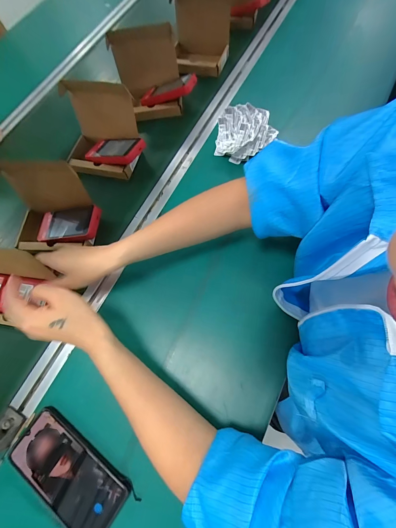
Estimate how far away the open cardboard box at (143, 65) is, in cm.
56.9
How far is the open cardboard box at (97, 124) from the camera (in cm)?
49.8
